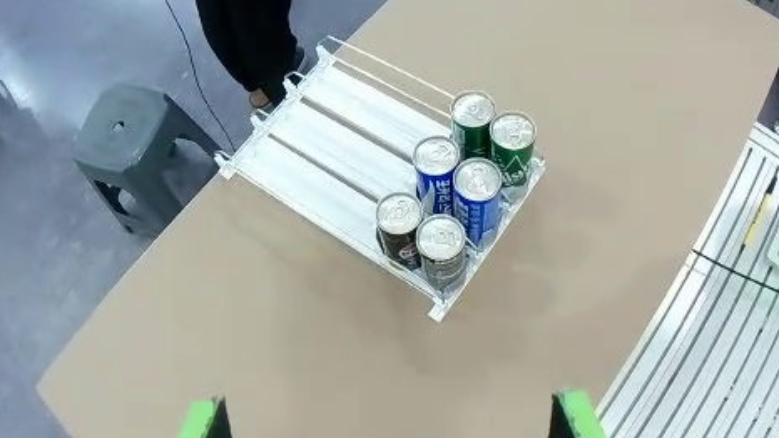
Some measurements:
Identify the direction, left or right, in which the grey stool at (134, 122) must move to be horizontally centred in the picture.
Answer:
Right
Is the 4 inches opening of the gripper wide enough for the black-and-silver can at (440, 238)? Answer yes or no.
Answer:
Yes
hey, quick one: if someone slid the grey stool at (134, 122) over to the black-and-silver can at (440, 238), would it be getting closer to the camera or farther from it?
Answer:
Closer
Does sliding the grey stool at (134, 122) across to the dark can at (398, 213) bring it closer to the camera or take it farther from the camera?
Answer:
Closer
Which way must the grey stool at (134, 122) move to reach the black-and-silver can at (440, 238), left or right?
Answer:
Right
To place the grey stool at (134, 122) at the black-and-silver can at (440, 238), would a person move it down or up in the picture?
Answer:
Down
